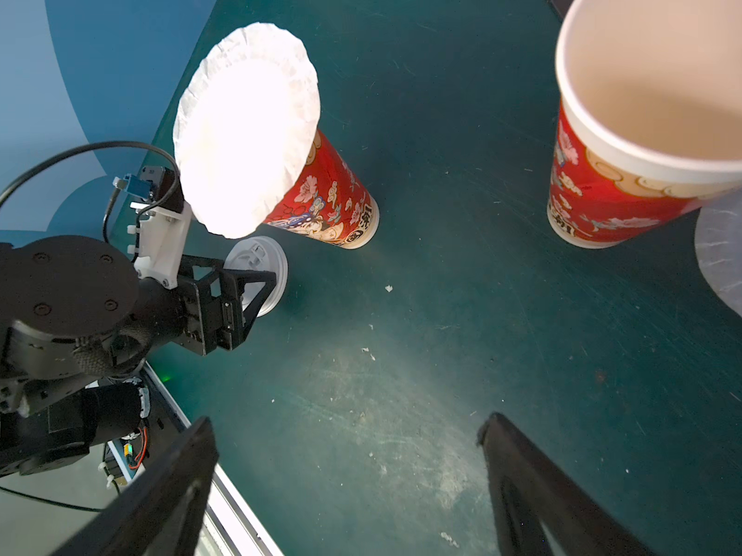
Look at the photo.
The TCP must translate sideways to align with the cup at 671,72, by 11.3 centimeters right.
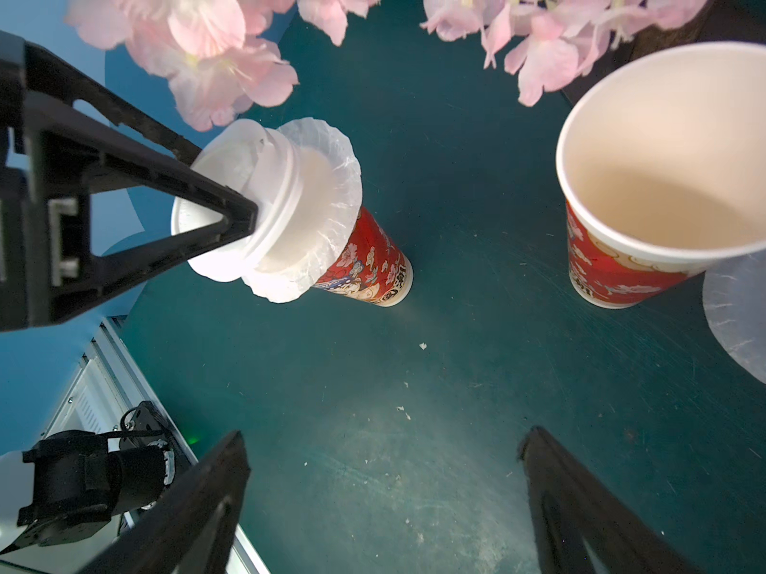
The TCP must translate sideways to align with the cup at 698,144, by 14.6 centimeters right.
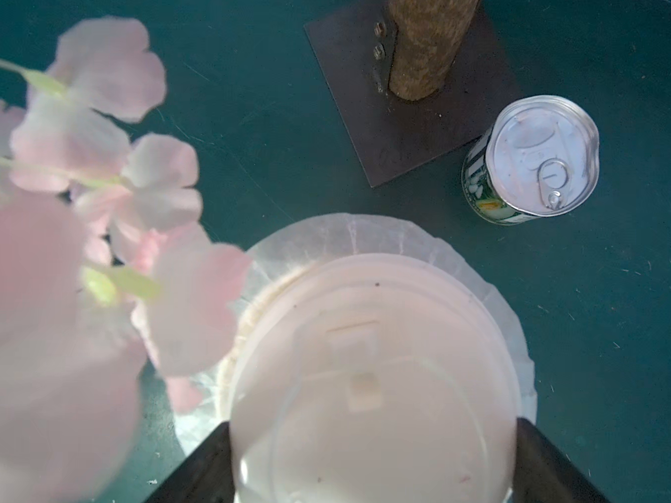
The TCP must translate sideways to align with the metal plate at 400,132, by 2.9 centimeters right.
